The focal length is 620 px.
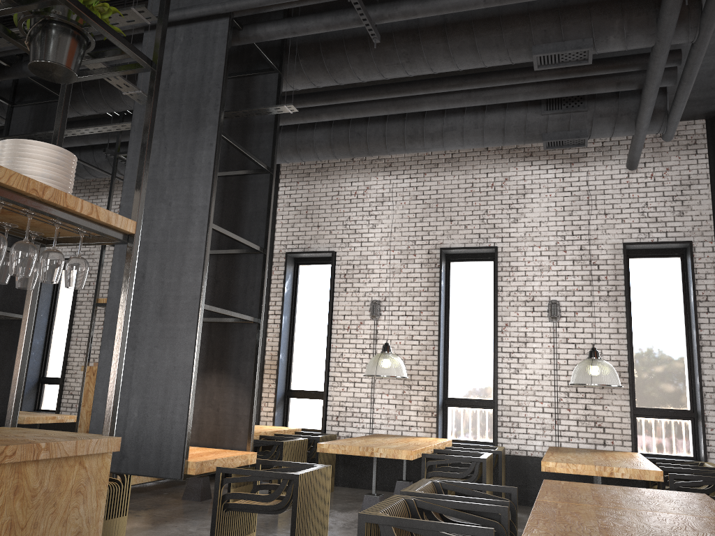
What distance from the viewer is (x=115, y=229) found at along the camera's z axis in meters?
2.89

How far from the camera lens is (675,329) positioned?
7940mm

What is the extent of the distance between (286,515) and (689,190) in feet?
20.7

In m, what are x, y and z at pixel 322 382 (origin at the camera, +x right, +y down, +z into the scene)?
(-0.52, 1.92, 9.31)

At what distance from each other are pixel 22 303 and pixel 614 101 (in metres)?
6.68

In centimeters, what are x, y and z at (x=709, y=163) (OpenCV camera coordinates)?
(452, -118, 795)

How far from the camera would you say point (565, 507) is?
3221 mm

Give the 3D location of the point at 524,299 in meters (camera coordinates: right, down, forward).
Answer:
(2.24, 0.60, 8.34)

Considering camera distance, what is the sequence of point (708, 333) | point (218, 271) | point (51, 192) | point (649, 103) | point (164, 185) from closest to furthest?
point (51, 192) → point (164, 185) → point (218, 271) → point (649, 103) → point (708, 333)

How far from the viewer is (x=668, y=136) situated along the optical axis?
698 centimetres

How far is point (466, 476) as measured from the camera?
6.08 m

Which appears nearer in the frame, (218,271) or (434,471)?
(218,271)

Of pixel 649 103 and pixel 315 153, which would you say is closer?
pixel 649 103

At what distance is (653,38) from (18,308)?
652 cm

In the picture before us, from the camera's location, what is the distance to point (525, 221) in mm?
8561

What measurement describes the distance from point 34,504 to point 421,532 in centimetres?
165

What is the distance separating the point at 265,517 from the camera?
6.28 meters

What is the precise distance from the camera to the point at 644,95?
20.1 feet

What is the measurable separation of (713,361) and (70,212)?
746 cm

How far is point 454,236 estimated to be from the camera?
884cm

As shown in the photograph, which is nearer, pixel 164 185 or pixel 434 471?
pixel 164 185

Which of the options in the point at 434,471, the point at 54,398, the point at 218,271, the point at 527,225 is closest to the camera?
the point at 218,271

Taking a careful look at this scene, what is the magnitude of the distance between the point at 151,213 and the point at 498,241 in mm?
5200
